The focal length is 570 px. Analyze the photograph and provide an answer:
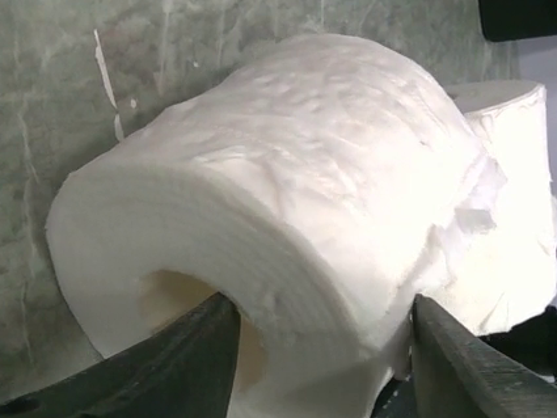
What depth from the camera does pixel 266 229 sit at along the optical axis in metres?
0.121

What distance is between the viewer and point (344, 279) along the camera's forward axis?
0.123 meters

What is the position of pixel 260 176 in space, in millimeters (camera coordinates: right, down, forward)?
(-4, -7, 126)

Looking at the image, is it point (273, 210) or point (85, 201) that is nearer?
point (273, 210)

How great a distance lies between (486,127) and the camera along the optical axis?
0.721 ft

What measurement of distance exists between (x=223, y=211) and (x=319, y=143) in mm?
31

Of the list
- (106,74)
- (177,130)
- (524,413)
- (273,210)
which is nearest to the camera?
(524,413)

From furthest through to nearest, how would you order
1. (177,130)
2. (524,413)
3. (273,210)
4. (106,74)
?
(106,74), (177,130), (273,210), (524,413)

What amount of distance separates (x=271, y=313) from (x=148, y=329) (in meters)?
0.050

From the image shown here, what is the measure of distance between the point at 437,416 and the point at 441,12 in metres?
0.411

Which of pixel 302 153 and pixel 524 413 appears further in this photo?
pixel 302 153

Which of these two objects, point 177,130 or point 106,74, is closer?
point 177,130

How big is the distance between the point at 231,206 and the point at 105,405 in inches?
2.17

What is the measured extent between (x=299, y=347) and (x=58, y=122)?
105 mm

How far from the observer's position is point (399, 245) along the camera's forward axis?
139mm

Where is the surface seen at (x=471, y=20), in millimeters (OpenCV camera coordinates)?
(178, -174, 512)

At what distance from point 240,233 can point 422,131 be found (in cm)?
6.8

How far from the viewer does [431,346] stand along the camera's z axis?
109 millimetres

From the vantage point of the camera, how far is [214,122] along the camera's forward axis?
0.470ft

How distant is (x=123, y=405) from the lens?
0.251ft

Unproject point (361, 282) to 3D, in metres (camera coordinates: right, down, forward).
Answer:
(0.019, 0.017, 0.126)

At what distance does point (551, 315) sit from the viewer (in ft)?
1.464

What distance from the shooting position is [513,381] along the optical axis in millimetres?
82
